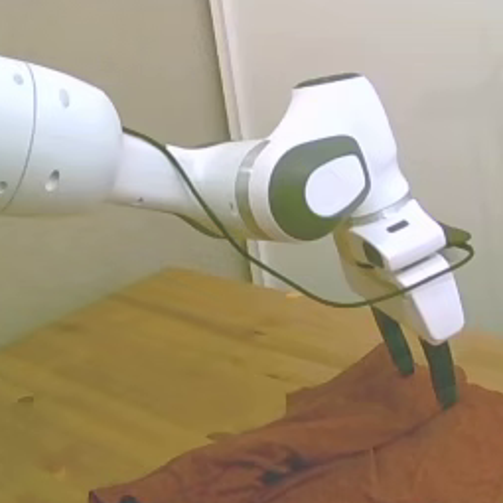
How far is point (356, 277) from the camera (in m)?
0.853
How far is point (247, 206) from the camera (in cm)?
67.9
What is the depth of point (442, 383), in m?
0.769
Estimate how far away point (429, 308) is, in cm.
69.7
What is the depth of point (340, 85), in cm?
70.2
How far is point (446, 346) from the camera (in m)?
0.755
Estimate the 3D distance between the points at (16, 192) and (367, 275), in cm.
40.5
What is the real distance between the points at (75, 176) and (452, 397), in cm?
45.8
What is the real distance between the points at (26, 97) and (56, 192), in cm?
6.6
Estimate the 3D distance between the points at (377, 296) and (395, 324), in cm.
5.9
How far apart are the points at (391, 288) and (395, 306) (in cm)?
2.2
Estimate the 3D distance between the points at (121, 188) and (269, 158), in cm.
12.8
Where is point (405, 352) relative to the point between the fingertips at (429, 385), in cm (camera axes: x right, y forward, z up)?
-2.0, 3.1, 2.9
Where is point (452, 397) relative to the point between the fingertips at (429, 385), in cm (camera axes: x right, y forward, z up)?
1.5, -4.7, 0.0
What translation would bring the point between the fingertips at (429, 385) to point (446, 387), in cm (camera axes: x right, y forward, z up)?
0.8, -5.4, 1.2
